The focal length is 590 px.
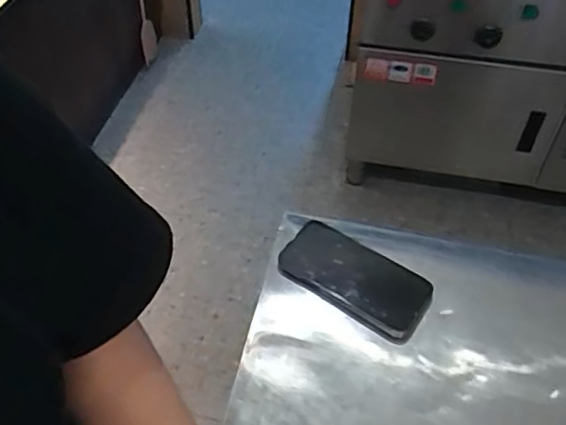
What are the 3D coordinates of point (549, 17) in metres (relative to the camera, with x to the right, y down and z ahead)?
(0.518, -0.380, 1.143)

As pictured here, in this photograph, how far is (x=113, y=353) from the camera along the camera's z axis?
35.3cm

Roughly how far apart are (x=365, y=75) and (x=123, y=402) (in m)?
1.205

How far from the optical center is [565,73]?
4.070 ft

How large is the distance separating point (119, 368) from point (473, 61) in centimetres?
112.3

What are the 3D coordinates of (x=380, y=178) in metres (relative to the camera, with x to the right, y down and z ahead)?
(0.279, -0.100, 1.712)

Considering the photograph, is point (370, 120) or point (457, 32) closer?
point (457, 32)

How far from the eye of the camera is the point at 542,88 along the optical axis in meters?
1.286

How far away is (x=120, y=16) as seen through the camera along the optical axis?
1770 mm

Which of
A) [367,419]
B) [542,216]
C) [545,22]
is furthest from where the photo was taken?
[542,216]

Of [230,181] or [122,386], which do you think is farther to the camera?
[230,181]

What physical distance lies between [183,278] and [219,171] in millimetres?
380

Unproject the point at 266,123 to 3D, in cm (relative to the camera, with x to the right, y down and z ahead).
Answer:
(-5.2, -28.6, 188.3)

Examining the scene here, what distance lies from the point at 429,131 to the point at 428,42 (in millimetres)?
277

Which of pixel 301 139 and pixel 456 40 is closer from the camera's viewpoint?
pixel 456 40

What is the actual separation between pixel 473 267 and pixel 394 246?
0.091 m

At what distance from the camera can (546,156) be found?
1.421 m

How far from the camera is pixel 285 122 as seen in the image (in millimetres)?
1915

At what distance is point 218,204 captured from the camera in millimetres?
1670

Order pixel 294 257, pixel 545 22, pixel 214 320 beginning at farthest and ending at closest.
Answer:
pixel 214 320
pixel 545 22
pixel 294 257

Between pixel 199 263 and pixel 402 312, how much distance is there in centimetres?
97.7

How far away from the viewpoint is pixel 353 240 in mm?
685

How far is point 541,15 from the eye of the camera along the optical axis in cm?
114.5
